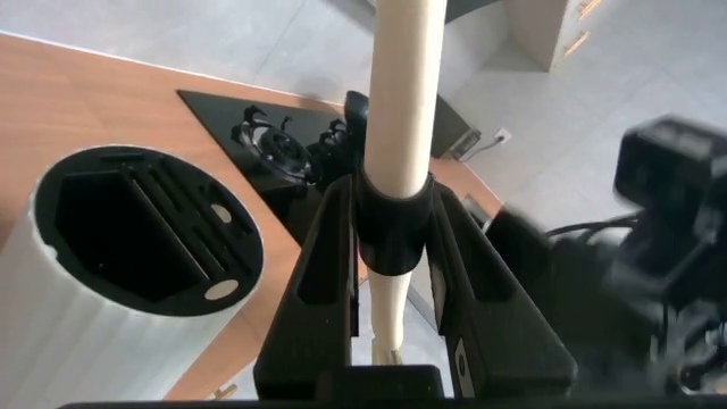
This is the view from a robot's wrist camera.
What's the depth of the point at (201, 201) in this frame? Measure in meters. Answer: ~0.250 m
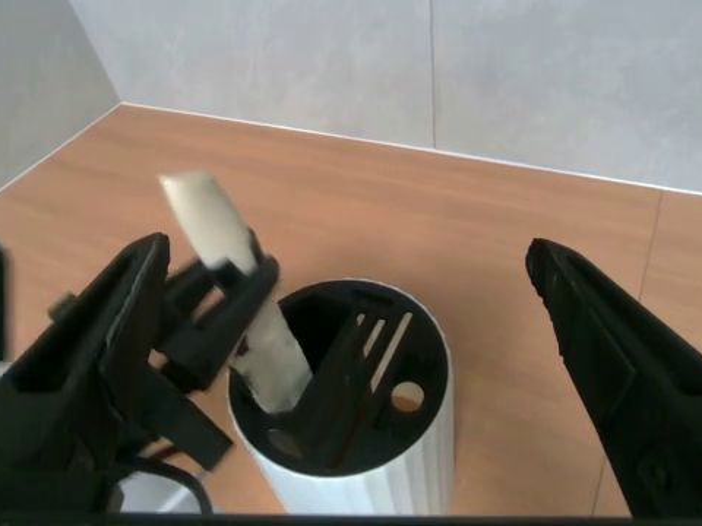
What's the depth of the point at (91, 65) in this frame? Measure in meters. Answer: ~0.989 m
